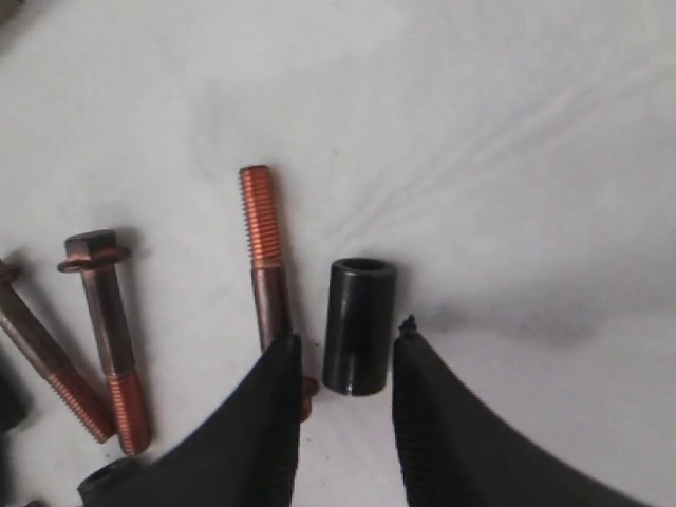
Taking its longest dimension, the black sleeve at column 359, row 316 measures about 37 mm.
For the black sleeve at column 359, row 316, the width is 18 mm.
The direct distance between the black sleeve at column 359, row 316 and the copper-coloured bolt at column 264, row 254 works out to 34 mm.
